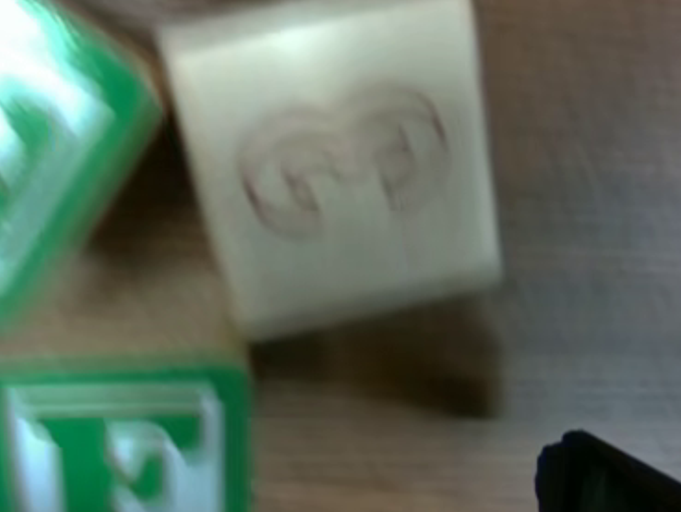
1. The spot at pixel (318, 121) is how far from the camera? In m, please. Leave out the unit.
0.057
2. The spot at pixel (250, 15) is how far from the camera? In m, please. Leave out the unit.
0.081
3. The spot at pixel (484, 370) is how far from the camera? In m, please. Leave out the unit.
0.106
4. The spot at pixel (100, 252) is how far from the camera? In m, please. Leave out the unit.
0.086
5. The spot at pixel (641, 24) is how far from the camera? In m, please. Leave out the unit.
0.092
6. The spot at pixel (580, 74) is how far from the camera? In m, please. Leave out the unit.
0.093
